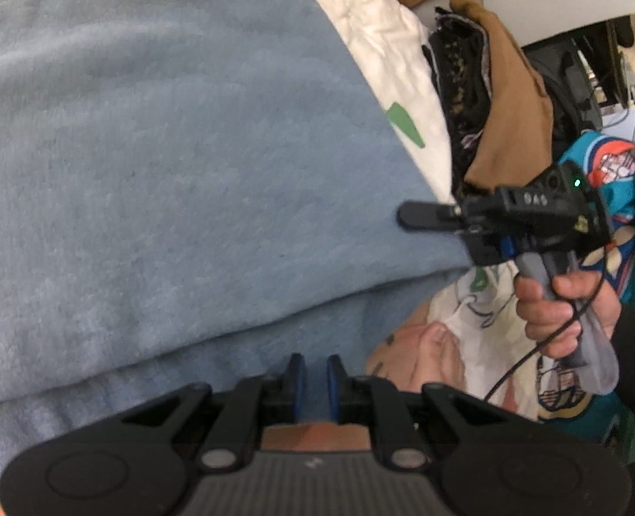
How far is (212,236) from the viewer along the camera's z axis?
0.149 meters

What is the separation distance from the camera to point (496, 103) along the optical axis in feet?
0.845

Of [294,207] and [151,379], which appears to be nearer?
[151,379]

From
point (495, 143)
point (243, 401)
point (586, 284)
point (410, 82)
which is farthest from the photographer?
point (410, 82)

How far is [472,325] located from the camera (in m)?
0.303

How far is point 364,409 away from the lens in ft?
0.287

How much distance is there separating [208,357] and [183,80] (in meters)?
0.156

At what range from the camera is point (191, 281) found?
0.138m

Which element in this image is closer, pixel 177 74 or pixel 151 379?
pixel 151 379

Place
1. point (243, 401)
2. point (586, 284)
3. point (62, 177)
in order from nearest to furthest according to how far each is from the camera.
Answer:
point (243, 401), point (62, 177), point (586, 284)

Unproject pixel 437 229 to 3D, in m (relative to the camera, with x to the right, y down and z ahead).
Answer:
(0.077, -0.019, 0.195)

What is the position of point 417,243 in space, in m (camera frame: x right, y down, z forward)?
(0.062, -0.010, 0.193)

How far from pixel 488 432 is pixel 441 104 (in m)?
0.382

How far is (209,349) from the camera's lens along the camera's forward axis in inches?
5.29

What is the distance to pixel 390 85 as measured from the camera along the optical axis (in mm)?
289

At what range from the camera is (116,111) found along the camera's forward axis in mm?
132

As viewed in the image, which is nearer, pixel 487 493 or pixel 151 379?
pixel 487 493

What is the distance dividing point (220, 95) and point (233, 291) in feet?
0.390

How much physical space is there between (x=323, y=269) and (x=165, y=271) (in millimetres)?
79

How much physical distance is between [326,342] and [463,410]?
9.3cm

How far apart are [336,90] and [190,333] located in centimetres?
20.1

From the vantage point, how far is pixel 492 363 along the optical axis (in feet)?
1.049

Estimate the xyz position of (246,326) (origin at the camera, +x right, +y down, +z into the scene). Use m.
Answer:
(-0.033, 0.031, 0.143)
